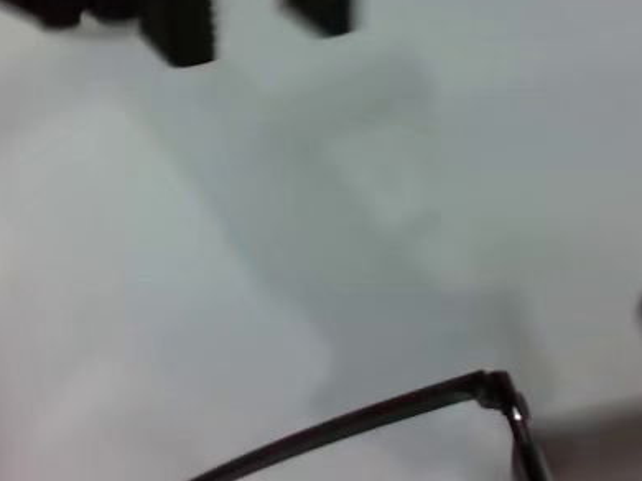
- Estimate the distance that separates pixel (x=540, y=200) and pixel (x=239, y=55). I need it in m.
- Just about 0.177 m.
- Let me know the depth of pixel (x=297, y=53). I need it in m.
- Somewhere near 0.496 m.
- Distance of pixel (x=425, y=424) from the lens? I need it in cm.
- About 35.9 cm.
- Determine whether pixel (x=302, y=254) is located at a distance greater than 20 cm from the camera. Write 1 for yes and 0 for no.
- 1
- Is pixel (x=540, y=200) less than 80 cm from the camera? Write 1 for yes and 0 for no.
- 1
